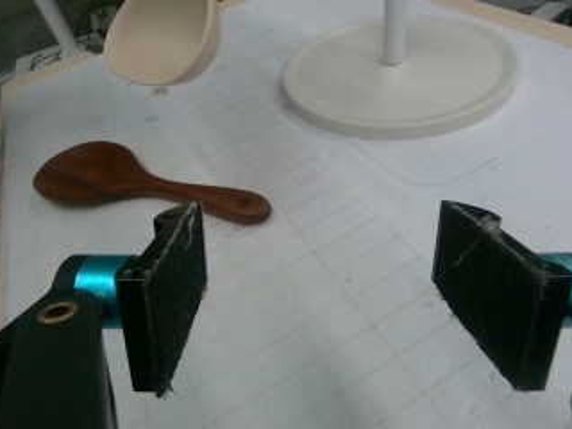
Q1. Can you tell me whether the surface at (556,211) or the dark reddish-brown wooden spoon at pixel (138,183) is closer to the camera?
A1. surface at (556,211)

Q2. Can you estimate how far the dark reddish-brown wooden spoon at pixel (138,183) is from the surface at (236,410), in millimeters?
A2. 183

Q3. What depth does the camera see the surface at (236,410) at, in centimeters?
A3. 18.4

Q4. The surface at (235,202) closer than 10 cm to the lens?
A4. No.

